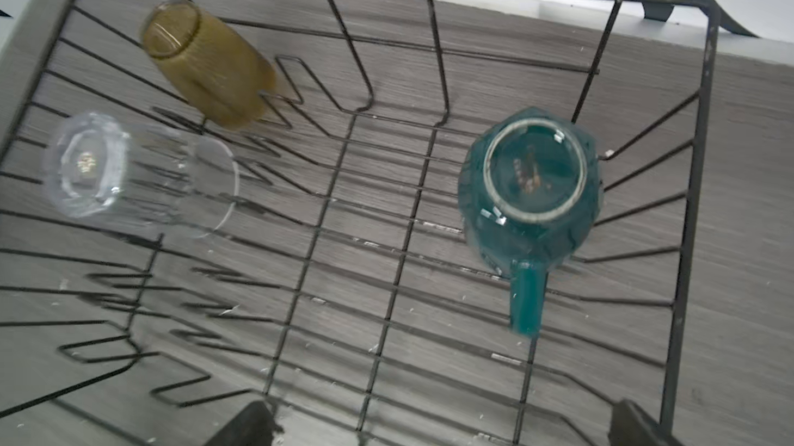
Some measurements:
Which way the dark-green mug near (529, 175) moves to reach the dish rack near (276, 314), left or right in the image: left.
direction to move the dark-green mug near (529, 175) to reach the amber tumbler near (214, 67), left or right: left
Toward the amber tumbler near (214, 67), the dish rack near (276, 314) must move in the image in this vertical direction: up.
